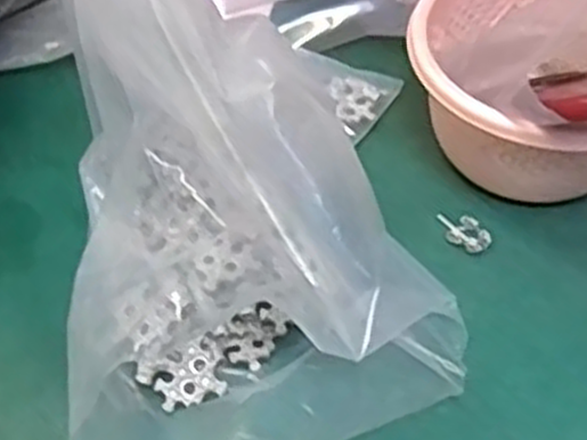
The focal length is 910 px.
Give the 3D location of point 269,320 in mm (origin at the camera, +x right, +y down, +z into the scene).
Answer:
(-13, 52, 470)

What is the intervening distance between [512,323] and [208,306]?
0.16 meters

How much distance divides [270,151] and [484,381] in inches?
6.35

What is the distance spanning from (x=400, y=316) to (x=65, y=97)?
277mm

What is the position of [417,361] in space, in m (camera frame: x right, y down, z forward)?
(0.060, 0.069, 0.449)

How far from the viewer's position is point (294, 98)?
0.42 metres

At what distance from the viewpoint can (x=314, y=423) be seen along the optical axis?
0.43m

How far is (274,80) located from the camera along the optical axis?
41.5 cm

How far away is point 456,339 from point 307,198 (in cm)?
11.8

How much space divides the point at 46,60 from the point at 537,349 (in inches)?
14.29

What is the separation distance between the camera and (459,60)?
0.55m

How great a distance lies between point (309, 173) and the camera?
0.42 m

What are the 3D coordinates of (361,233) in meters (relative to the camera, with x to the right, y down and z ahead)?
(0.032, 0.006, 0.439)

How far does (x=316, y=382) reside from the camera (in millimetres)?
446

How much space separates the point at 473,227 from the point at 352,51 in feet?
0.57

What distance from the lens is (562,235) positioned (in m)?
0.52

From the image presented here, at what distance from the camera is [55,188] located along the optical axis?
54.5cm

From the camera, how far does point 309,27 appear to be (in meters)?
0.60
